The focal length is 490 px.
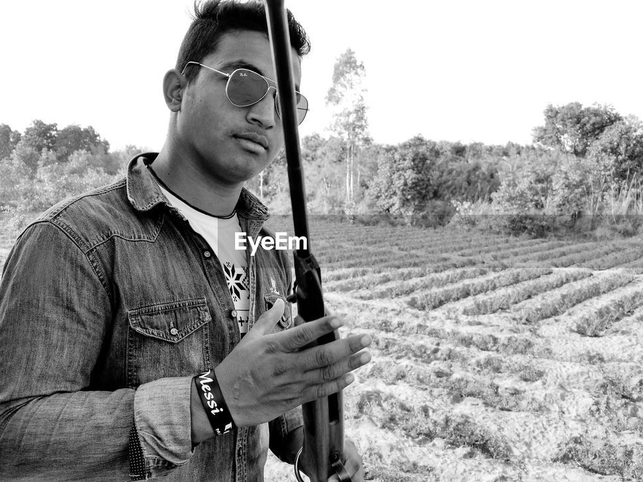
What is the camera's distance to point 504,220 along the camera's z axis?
18.9ft

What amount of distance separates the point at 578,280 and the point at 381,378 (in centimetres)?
307

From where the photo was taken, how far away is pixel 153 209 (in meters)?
0.63

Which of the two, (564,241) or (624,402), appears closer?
(624,402)

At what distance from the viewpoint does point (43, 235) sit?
1.68 feet

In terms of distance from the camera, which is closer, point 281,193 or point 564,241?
point 564,241

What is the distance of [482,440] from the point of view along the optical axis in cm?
215

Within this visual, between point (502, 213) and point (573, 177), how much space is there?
125 cm

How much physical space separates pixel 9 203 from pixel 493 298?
15.3 feet

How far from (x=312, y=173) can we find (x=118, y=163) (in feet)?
14.6

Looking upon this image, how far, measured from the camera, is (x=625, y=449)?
6.74 ft

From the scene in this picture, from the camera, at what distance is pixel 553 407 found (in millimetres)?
2465

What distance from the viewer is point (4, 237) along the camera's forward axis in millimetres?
4848

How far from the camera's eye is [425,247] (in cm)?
704

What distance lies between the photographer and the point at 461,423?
2289 mm

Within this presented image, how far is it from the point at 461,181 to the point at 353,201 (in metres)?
2.60

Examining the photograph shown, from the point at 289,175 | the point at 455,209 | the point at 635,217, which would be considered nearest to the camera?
the point at 289,175

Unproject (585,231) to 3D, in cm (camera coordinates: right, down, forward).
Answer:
(261, -9, 469)

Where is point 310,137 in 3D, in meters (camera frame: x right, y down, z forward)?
(-0.21, -2.09, 9.86)

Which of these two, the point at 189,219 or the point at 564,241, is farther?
the point at 564,241

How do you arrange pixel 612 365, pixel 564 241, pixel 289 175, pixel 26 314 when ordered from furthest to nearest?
pixel 564 241, pixel 612 365, pixel 26 314, pixel 289 175

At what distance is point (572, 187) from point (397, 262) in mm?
2394

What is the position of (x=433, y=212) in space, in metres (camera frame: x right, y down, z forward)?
(1.87, -0.48, 8.07)
